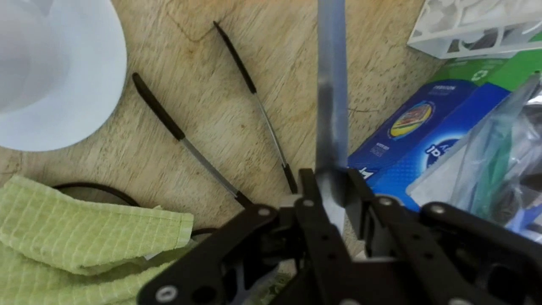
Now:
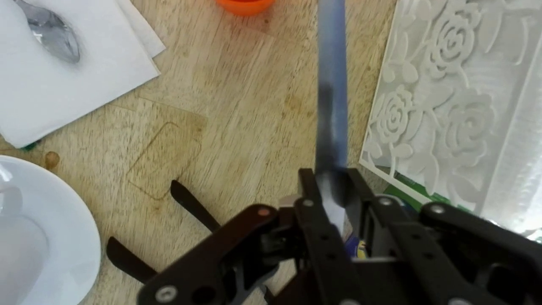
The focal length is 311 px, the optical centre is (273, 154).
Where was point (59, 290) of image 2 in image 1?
[71, 119]
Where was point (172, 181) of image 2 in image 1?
[213, 22]
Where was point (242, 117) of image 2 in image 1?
out of view
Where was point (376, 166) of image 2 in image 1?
[432, 32]
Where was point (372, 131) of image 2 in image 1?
[431, 4]
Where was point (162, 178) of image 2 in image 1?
[203, 18]
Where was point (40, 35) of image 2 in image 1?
out of view
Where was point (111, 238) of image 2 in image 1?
[136, 74]
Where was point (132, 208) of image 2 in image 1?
[164, 46]
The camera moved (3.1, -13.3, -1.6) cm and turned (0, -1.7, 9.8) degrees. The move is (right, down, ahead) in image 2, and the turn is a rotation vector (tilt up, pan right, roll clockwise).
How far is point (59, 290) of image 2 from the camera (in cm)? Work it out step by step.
Match in image 1: (71, 119)
Lens distortion: small
Corrected for the turn = (71, 119) rotated by (0, 1.7, -9.8) degrees = (81, 153)
Parallax in y = 153 - 290 = -137 px
Pixels from centre = 153 - 154 = -1 px
Depth = (focal length * move down - pixels from centre * move ahead) / parallax = (311 * (-13.3) - (-1) * (-1.6)) / (-137) = (-4136.3 - 1.6) / (-137) = -4137.9 / (-137) = 30.2 cm
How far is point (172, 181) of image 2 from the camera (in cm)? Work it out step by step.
Match in image 1: (213, 22)
Lens distortion: small
Corrected for the turn = (213, 22) rotated by (0, 1.7, -9.8) degrees = (201, 34)
Parallax in y = 34 - 181 = -147 px
Pixels from centre = 34 - 154 = -120 px
Depth = (focal length * move down - pixels from centre * move ahead) / parallax = (311 * (-13.3) - (-120) * (-1.6)) / (-147) = (-4136.3 - 192) / (-147) = -4328.3 / (-147) = 29.4 cm
